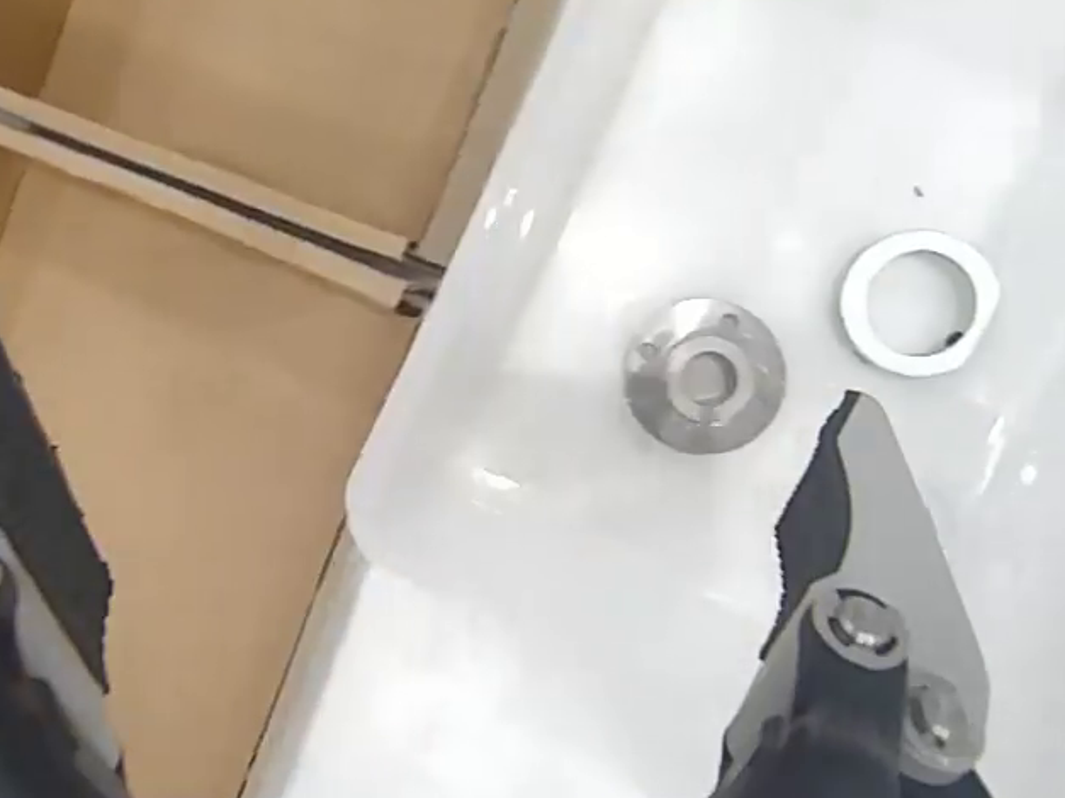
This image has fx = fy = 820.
[request] To shove the round metal flange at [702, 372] toward the middle of the image, which side of it do you press on, right or left?
[reply] right
[request] Suppose the picture is rotated 270 degrees clockwise. Is the round metal flange then in the top or bottom half?
[reply] top
